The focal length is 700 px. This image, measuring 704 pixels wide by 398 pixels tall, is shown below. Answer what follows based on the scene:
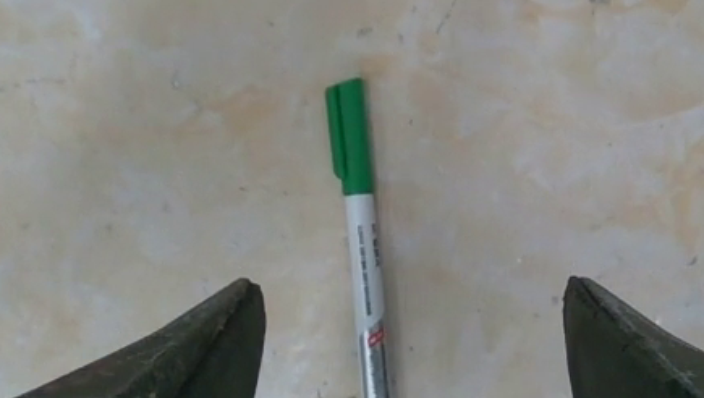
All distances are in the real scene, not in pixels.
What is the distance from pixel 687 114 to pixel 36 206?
239 mm

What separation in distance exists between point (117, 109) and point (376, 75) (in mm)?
96

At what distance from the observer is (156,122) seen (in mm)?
264

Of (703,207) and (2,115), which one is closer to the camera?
(703,207)

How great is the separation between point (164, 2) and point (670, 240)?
203 mm

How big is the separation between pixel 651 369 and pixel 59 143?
234 millimetres

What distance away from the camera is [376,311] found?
0.25 meters

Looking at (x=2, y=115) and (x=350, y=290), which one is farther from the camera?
(x=2, y=115)

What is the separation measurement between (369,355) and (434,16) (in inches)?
4.85

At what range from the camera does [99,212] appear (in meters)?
0.27

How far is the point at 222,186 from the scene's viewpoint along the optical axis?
0.26 meters

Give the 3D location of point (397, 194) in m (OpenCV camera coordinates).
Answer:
(0.017, -0.001, 0.252)

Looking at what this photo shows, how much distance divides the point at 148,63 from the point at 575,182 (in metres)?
0.16

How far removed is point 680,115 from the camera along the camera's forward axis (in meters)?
0.24

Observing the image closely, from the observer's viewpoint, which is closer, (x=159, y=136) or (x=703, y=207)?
(x=703, y=207)

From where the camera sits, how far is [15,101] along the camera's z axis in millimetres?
272

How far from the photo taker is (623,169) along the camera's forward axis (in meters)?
0.24

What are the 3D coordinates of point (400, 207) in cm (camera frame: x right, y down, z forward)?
(1.8, 0.3, 25.1)

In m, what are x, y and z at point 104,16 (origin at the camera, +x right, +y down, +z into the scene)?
(-0.090, -0.067, 0.269)

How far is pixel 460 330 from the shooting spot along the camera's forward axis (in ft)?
0.81

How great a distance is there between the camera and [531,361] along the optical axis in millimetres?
242
